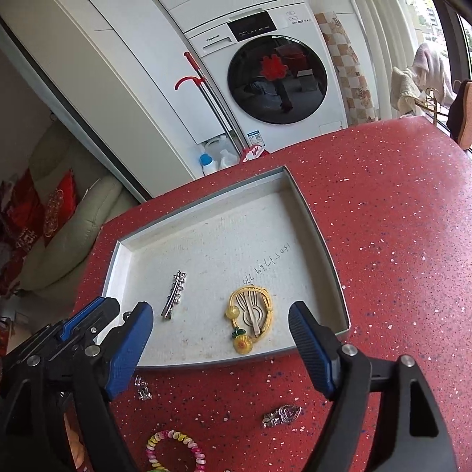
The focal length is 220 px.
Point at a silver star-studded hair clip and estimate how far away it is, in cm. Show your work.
Position in the image: (173, 300)
Edges: (166, 319), (181, 271)
Apparent size = sqrt((181 - 166)^2 + (319 - 271)^2) = 50 px
Real size ≈ 6.3 cm
Distance from the camera = focal length * real size / apparent size = 220 * 6.3 / 50 = 27.7 cm
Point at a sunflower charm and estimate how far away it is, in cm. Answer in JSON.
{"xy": [243, 345], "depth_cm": 18.9}
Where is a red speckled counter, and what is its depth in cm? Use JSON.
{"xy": [407, 254], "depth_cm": 16.3}
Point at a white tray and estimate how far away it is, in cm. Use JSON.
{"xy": [226, 236], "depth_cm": 28.7}
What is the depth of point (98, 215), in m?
0.861
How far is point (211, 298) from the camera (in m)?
0.244
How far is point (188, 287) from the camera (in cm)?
26.8
